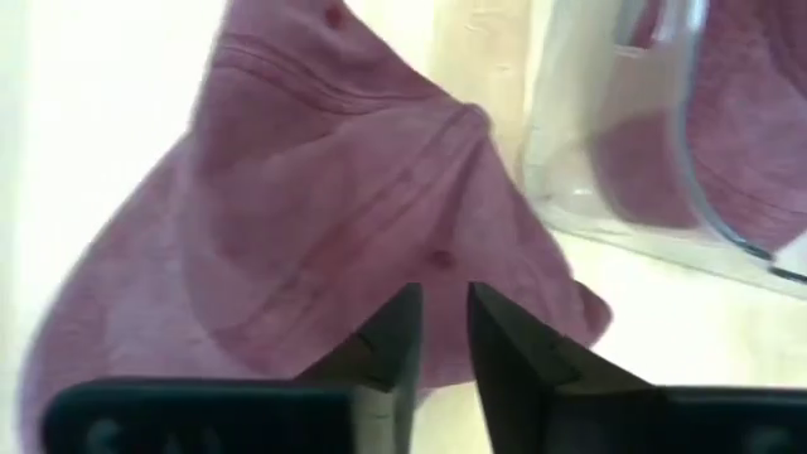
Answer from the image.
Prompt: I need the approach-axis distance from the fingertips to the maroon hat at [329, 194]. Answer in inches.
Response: The maroon hat at [329, 194] is 3.0 inches ahead.

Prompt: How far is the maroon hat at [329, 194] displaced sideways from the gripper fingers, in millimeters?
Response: 44 millimeters to the left, roughly.

